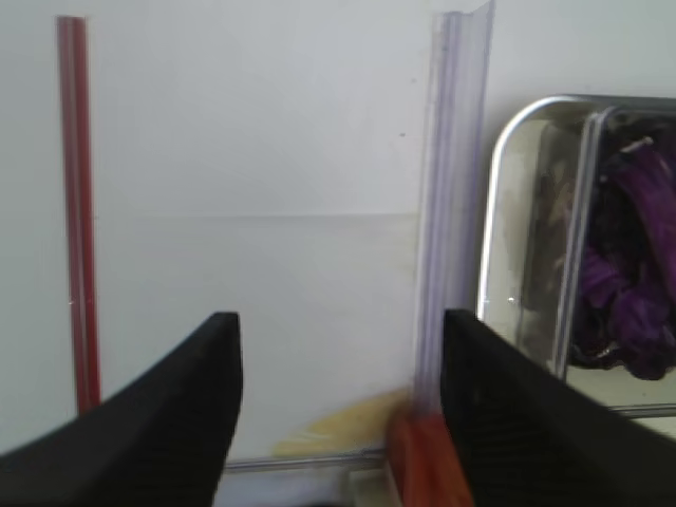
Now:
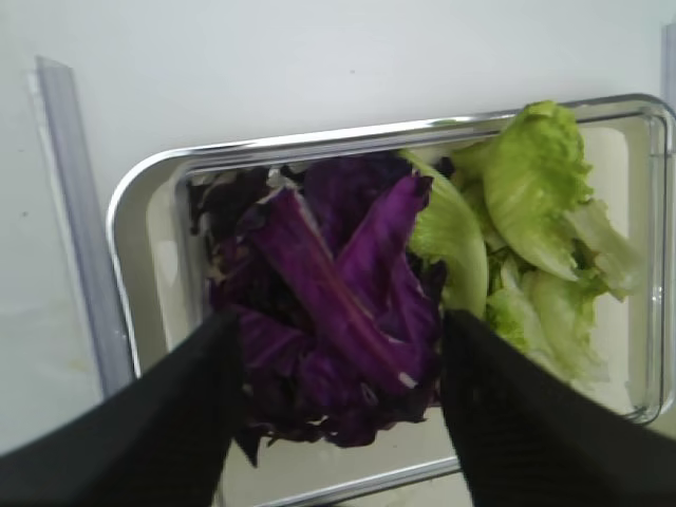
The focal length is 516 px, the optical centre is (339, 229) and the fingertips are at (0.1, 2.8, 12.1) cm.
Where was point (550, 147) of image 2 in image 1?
out of view
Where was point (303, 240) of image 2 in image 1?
[663, 188]
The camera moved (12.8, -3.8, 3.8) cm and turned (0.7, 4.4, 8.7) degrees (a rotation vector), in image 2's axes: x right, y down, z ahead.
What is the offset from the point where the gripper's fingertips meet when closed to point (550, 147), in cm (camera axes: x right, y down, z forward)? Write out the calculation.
Match in image 1: out of view, so can't triangulate
Depth by eye: about 17.8 cm
Right of the camera = (x - centre x) * depth / focal length = (550 - 339) * 17.8 / 516 = 7.3 cm
Down from the camera = (y - centre y) * depth / focal length = (147 - 229) * 17.8 / 516 = -2.8 cm
From the fingertips = (right, down, depth) - fingertips = (7.3, -2.8, 17.8) - (0.1, 2.8, 12.1) = (7.2, -5.6, 5.7) cm
Is that point where the fingertips would close? no
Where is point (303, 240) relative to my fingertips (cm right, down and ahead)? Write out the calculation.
Match in image 1: (663, 188)
Lens distortion: small
With the camera's turn undone = (663, 188) rotated by (-0.7, -4.4, -8.7) degrees = (601, 152)
Shift in x = 601 - 303 = 298 px
Pixels from centre = 601 - 339 = 262 px
Depth = (focal length * move right - pixels from centre * move ahead) / shift = (516 * 12.8 - 262 * 3.8) / 298 = (6604.8 - 995.6) / 298 = 5609.2 / 298 = 18.8 cm
Right of the camera = (x - centre x) * depth / focal length = (303 - 339) * 18.8 / 516 = -1.3 cm
Down from the camera = (y - centre y) * depth / focal length = (240 - 229) * 18.8 / 516 = 0.4 cm
From the fingertips = (right, down, depth) - fingertips = (-1.3, 0.4, 18.8) - (0.1, 2.8, 12.1) = (-1.4, -2.4, 6.7) cm
Is that point where the fingertips would close? no
